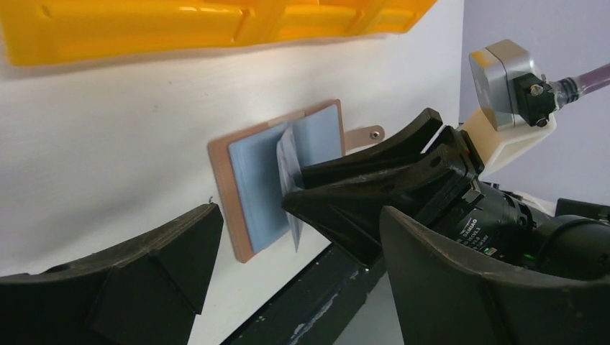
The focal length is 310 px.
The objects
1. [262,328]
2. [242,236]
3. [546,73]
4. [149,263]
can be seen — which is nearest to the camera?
[149,263]

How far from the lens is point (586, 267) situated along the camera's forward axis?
0.163m

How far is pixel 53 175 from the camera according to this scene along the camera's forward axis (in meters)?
0.152

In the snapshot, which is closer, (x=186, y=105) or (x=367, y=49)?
(x=186, y=105)

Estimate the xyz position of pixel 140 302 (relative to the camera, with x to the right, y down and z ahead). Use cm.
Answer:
(-4.4, 3.3, 8.0)

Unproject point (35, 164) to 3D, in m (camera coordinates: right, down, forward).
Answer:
(-0.130, -0.005, 0.146)

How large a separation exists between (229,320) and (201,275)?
161 mm

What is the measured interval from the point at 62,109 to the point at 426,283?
0.584 feet

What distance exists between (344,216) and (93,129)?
0.159 metres

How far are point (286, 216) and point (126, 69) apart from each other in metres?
0.170

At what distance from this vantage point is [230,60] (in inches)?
8.70

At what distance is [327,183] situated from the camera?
250mm

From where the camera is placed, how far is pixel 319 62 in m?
0.297

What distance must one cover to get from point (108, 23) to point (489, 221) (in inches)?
9.00

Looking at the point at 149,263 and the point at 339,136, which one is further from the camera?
the point at 339,136

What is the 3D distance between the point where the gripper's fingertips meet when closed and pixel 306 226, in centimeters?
17.6

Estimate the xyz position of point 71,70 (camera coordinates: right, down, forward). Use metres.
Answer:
(-0.117, -0.052, 0.152)

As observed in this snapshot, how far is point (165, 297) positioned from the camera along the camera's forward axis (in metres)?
0.094

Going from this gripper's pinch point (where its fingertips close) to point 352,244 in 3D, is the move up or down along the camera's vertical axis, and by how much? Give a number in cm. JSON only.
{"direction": "down", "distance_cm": 3.3}

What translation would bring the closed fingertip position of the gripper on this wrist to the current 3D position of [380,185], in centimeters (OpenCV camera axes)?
(5.1, -1.1, 5.6)

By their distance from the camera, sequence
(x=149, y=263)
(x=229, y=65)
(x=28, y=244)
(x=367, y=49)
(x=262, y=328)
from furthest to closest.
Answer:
(x=367, y=49) → (x=262, y=328) → (x=229, y=65) → (x=28, y=244) → (x=149, y=263)

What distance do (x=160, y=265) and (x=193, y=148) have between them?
13.2 cm

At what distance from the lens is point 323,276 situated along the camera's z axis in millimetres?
360

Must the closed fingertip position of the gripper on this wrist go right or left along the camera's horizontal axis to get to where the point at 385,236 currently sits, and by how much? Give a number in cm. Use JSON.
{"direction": "right", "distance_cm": 3.8}

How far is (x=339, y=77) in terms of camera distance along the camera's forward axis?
1.062 feet

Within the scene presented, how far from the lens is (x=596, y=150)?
60.0 centimetres

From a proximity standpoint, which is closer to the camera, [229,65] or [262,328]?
[229,65]
